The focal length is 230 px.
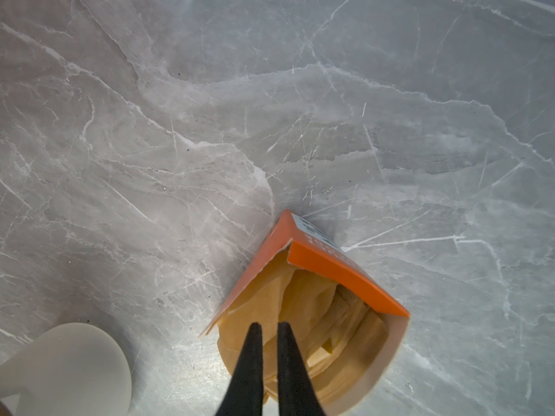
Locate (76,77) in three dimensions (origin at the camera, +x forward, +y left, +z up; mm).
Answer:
(223, 199, 121)

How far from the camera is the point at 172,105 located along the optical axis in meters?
0.21

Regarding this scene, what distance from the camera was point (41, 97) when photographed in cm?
22.6

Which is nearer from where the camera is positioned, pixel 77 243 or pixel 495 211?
pixel 495 211

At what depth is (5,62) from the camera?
229mm

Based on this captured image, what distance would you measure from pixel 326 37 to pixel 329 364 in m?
0.23

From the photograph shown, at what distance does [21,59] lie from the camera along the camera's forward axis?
228mm

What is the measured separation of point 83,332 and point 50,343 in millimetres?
21

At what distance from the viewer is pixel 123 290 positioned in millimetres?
217

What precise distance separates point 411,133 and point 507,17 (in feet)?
0.39

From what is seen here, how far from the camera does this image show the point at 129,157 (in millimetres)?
218

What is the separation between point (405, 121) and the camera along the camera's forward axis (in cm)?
20.0

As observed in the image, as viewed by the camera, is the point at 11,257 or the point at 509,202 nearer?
the point at 509,202

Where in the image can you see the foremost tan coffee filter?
(254,299)

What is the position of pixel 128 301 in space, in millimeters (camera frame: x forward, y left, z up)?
(217, 139, -81)

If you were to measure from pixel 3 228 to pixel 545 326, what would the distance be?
1.608 ft

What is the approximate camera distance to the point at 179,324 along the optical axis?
0.700 feet
